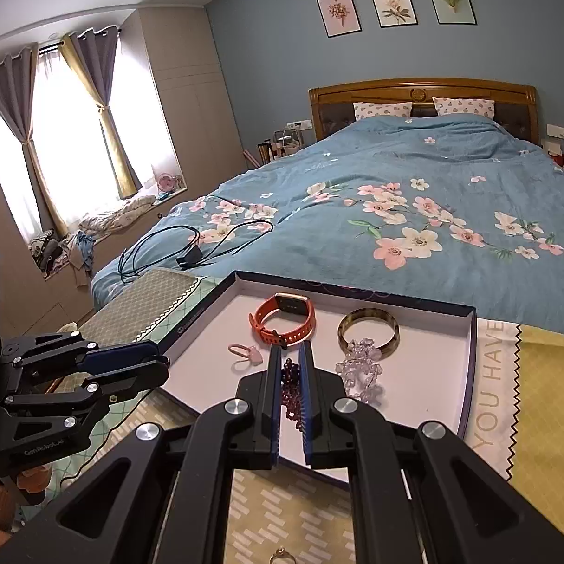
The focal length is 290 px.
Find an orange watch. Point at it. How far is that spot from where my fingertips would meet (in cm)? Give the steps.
Where the fingertips would meet: pixel (290, 360), depth ≈ 12.9 cm
Orange watch: pixel (289, 303), depth ≈ 32.1 cm
Forward = object depth - fingertip depth = 32.1 - 12.9 = 19.2 cm
Right of the fingertips ≈ 0.1 cm
Down from the fingertips ≈ -1.3 cm
Distance = sqrt(forward^2 + right^2 + down^2) = sqrt(19.2^2 + 0.1^2 + (-1.3)^2) = 19.2 cm
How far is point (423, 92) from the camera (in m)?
1.523
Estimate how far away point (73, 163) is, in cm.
173.9
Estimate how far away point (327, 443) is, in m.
0.069
